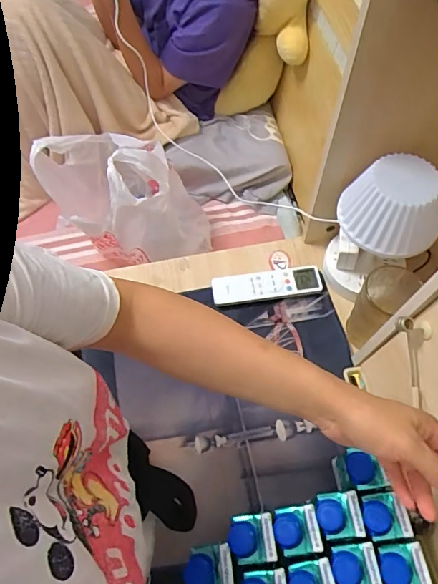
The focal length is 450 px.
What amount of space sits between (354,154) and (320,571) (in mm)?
508

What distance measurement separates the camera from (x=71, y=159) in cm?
103.1

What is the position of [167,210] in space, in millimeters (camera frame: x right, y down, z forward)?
(-108, -169, 938)

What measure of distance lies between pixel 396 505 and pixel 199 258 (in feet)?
1.530

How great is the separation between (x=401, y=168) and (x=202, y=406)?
1.370 feet

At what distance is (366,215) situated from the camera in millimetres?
581

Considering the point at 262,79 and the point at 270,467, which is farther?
the point at 262,79

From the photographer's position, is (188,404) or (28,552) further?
(188,404)

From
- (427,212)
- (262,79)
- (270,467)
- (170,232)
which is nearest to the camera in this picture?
(427,212)

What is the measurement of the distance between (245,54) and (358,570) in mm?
1069

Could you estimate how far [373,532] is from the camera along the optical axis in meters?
0.489

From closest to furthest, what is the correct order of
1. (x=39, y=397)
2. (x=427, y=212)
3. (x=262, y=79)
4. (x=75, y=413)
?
1. (x=39, y=397)
2. (x=75, y=413)
3. (x=427, y=212)
4. (x=262, y=79)

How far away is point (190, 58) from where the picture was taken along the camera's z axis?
3.362 feet

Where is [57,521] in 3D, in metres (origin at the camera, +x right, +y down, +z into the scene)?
(-0.104, 0.148, 0.291)

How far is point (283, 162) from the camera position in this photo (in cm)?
115.9

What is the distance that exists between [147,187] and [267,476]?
0.756 metres

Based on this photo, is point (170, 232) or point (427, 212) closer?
point (427, 212)

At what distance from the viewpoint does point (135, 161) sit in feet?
2.758

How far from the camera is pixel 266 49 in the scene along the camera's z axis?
3.488 ft

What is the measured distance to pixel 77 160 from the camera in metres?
1.030

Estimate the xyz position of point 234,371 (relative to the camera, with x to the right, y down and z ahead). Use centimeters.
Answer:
(1.4, 7.0, 39.7)

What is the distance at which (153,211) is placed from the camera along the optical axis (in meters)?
0.917

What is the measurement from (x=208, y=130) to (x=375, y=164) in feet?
2.234
